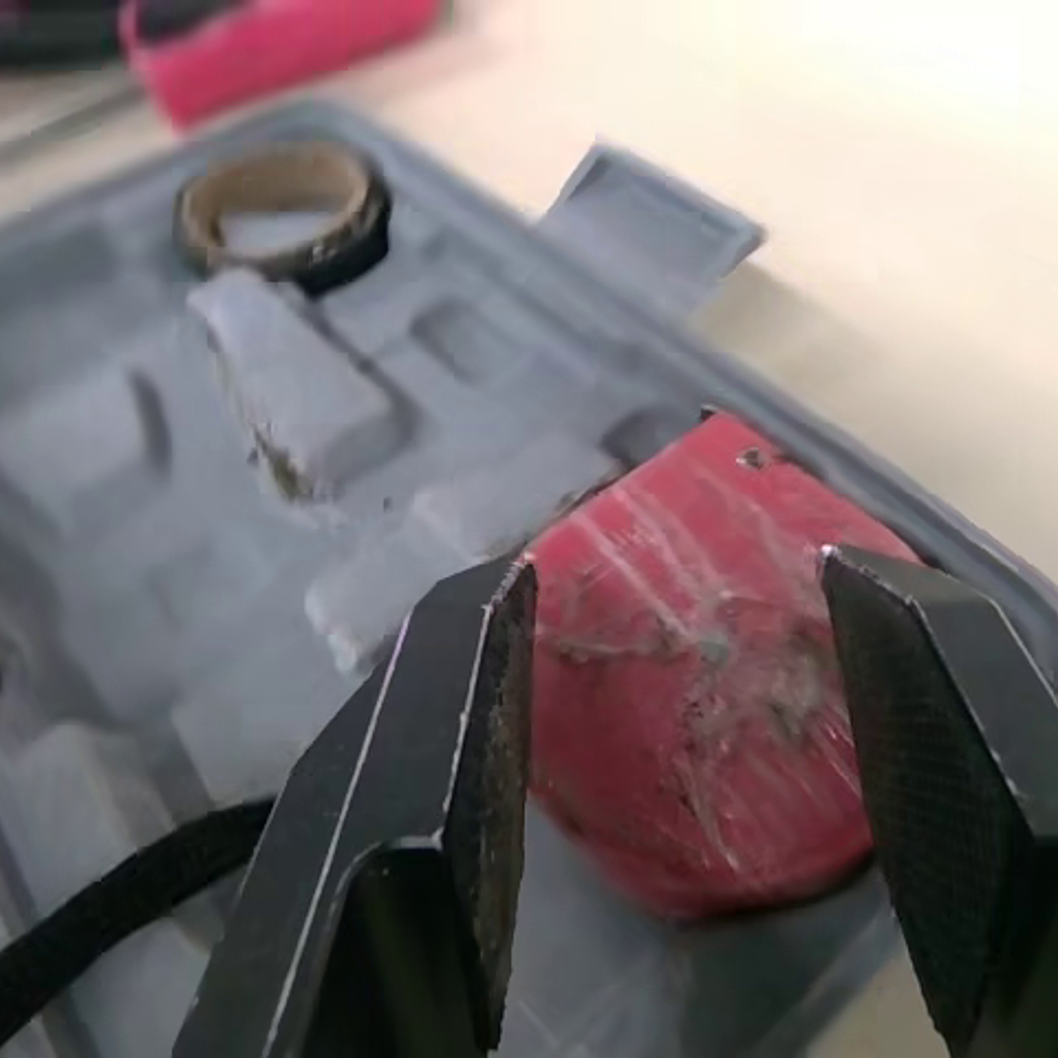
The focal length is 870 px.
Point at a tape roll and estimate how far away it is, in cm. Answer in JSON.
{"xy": [283, 206], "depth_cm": 19.1}
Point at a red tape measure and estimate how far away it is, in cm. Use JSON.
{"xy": [693, 664], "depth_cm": 10.6}
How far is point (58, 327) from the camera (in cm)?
17.5
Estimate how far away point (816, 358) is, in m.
0.170
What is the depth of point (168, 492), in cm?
14.8
